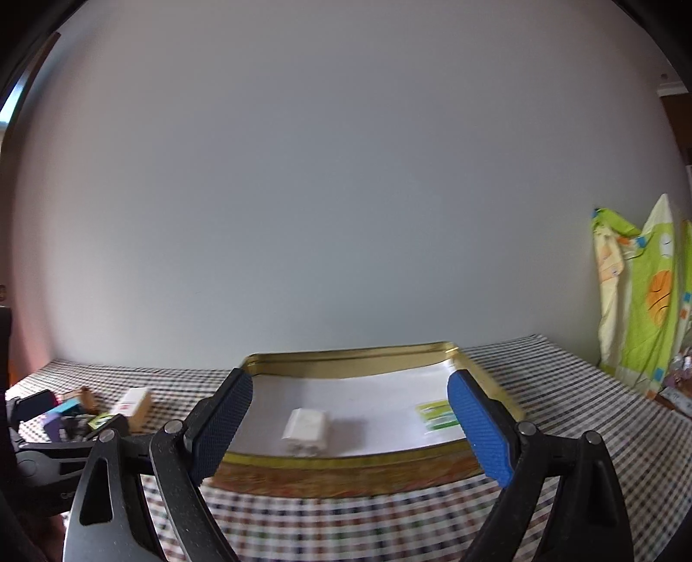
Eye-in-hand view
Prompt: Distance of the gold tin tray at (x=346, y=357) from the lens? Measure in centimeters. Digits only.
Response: 31.7

